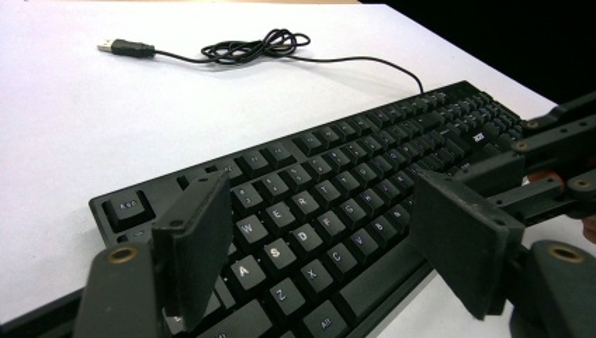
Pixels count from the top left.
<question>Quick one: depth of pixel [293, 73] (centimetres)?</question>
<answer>about 33.1 centimetres</answer>
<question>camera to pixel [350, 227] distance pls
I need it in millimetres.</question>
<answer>about 182 millimetres</answer>
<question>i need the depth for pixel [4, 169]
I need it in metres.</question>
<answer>about 0.169 metres</answer>
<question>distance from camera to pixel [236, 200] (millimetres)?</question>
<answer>about 171 millimetres</answer>
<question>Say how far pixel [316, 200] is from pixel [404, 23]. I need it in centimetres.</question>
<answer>about 52.5 centimetres</answer>
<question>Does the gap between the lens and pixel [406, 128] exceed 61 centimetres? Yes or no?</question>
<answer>no</answer>
